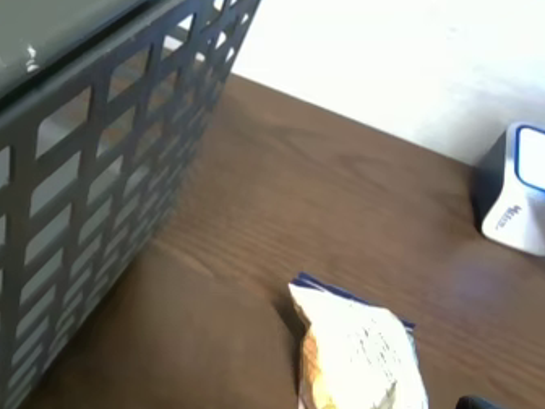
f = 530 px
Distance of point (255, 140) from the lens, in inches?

23.1 inches.

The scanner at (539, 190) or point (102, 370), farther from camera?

The scanner at (539, 190).

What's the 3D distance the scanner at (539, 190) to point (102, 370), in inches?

18.1 inches.

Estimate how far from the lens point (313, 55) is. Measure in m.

0.661 meters.

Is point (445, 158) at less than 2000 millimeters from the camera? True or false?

True.

